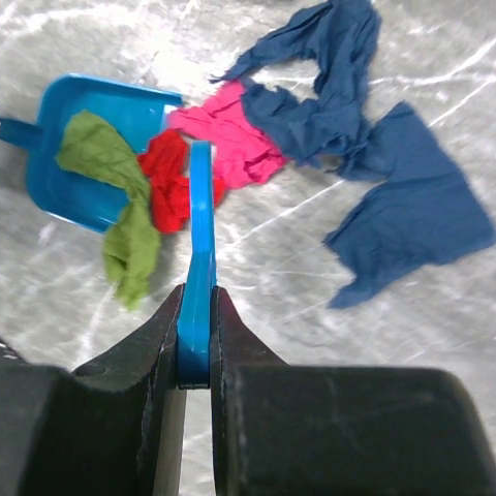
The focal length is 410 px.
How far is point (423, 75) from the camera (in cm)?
28.7
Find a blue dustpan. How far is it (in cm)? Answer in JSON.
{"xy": [82, 200], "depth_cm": 35.5}
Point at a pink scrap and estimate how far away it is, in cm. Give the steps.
Pixel: (247, 159)
Opposite edges: (204, 103), (250, 182)
Size in pixels = sqrt((250 - 204)^2 + (182 - 103)^2) = 91 px
Actual size: about 7.3 cm
Depth = focal length * actual size / size in pixels = 410 * 7.3 / 91 = 32.9 cm
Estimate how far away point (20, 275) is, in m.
0.377
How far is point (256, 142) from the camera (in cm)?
30.7
